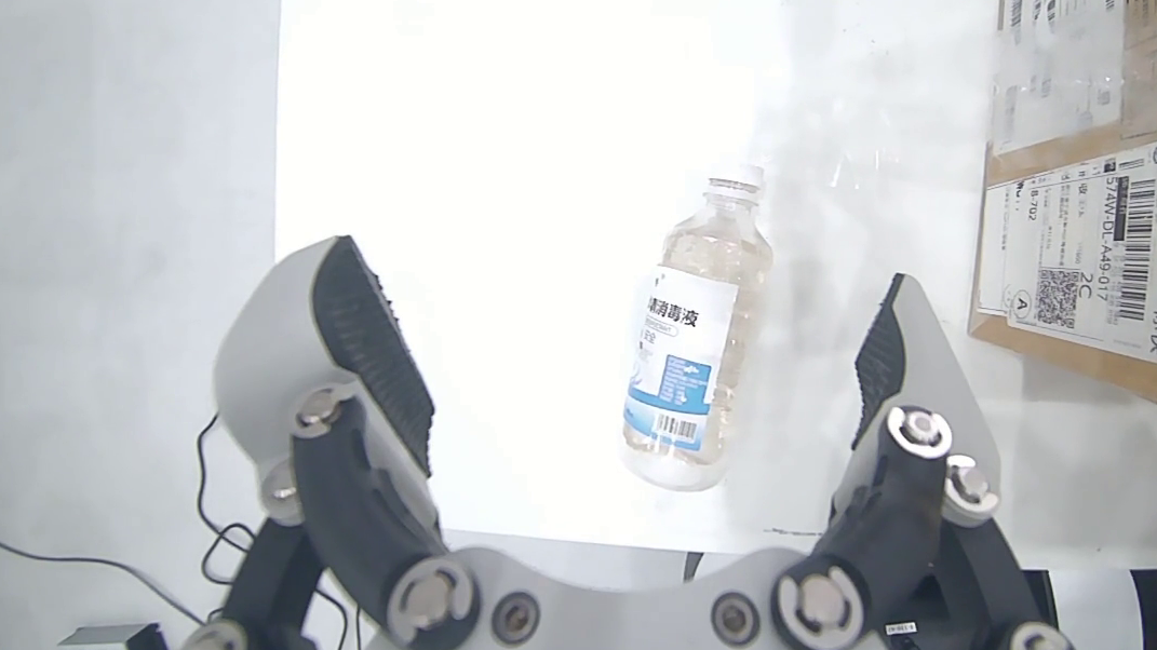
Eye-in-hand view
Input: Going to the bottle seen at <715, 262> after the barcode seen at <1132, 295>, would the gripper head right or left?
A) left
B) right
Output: A
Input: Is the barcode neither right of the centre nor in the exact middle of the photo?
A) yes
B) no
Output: B
